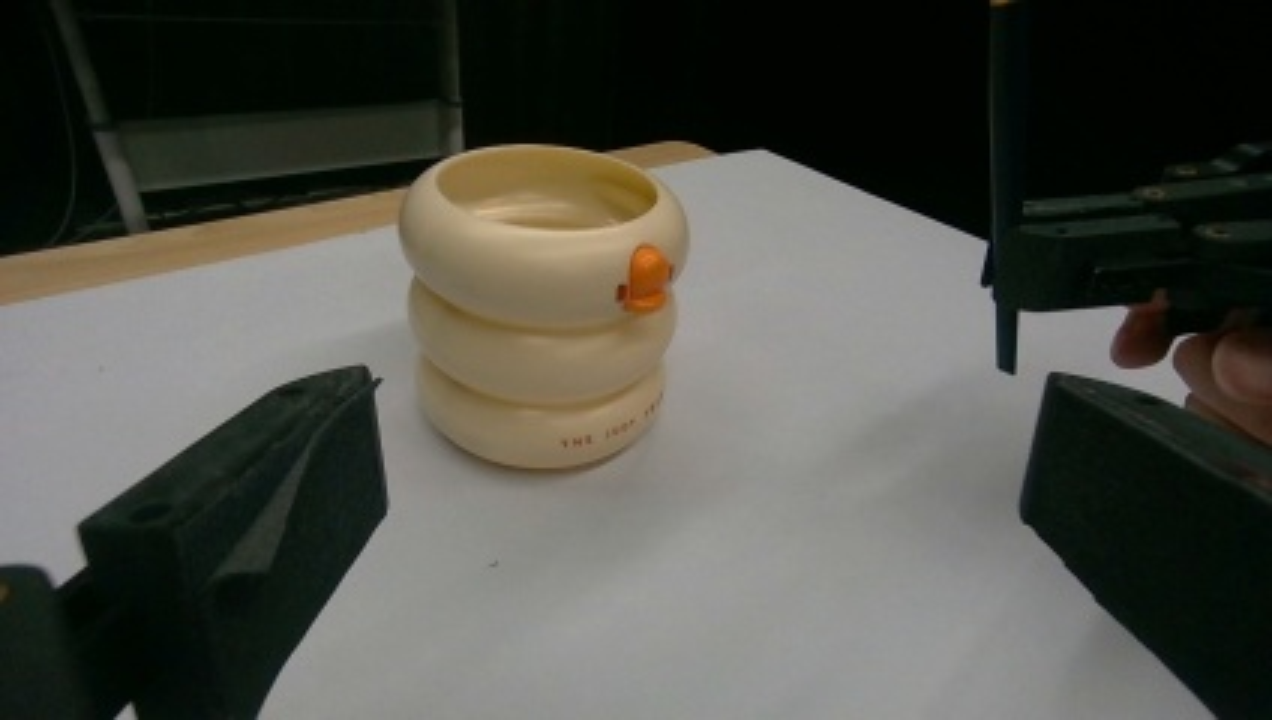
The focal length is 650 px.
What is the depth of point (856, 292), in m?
0.41
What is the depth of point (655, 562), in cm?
22.6
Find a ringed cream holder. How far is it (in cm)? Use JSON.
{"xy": [580, 343], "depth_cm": 21.8}
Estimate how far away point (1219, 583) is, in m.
0.06
